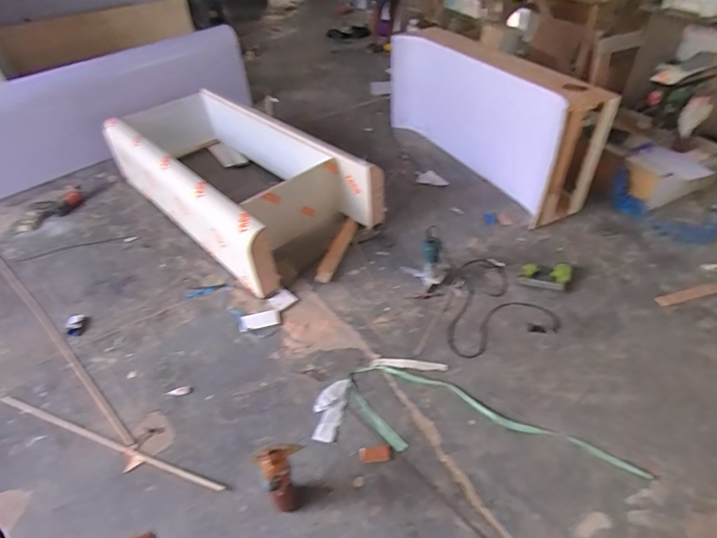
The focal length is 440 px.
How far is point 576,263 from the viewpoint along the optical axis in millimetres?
2120

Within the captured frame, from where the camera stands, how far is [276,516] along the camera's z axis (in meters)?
1.381

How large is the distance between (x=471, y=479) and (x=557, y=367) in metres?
0.568

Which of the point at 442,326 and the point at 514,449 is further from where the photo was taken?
the point at 442,326

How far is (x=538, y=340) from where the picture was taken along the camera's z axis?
1.809 metres

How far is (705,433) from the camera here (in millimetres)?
1491

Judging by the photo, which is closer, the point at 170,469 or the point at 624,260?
the point at 170,469

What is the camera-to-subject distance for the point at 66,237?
2431 mm

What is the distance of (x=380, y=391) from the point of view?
1656mm

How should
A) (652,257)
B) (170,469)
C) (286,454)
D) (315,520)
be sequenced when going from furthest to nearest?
(652,257)
(170,469)
(315,520)
(286,454)

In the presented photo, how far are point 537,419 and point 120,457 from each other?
4.847 feet

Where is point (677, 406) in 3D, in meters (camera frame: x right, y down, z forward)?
(1.160, 0.501, 1.593)

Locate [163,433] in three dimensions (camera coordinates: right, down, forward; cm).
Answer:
(-71.4, 59.9, 160.1)

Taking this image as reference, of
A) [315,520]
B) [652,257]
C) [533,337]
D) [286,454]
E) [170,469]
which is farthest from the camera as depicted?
[652,257]

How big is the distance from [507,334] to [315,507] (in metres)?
1.002

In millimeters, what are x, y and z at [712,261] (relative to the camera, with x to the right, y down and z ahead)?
(1661, -34, 2057)

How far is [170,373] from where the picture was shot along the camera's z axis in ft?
5.833

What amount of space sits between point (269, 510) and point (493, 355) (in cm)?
101.0

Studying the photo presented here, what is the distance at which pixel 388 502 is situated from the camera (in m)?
1.398

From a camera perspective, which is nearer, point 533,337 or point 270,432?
point 270,432

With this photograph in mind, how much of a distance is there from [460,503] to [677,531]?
24.55 inches

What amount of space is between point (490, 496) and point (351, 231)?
1.438 m

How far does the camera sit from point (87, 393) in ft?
5.748
